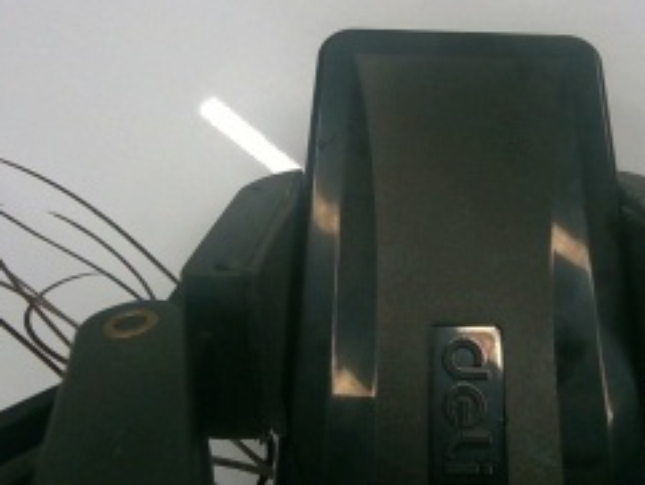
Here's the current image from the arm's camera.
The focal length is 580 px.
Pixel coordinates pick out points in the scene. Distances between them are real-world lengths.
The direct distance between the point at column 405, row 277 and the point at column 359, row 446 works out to 22 mm.
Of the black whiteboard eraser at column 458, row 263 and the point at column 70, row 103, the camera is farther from the point at column 70, row 103.
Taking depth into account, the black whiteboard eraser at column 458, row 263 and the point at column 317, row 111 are 35 mm apart.
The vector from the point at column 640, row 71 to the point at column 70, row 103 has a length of 137 mm.
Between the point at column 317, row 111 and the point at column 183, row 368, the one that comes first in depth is the point at column 183, row 368.
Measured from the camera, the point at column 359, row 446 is 73 mm away.
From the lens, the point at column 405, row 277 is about 80 mm away.
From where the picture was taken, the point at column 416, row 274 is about 80 mm away.
